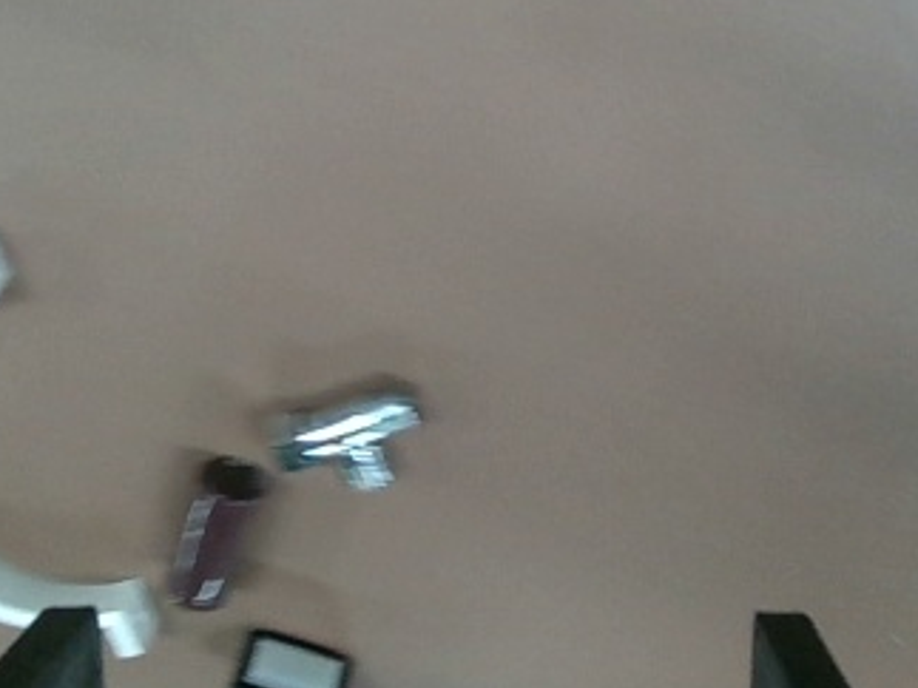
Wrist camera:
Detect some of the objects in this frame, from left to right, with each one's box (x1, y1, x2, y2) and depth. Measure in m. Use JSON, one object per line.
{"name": "dark cylindrical capacitor", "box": [168, 458, 264, 611], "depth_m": 0.458}
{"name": "silver metal connector", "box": [270, 378, 423, 489], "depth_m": 0.447}

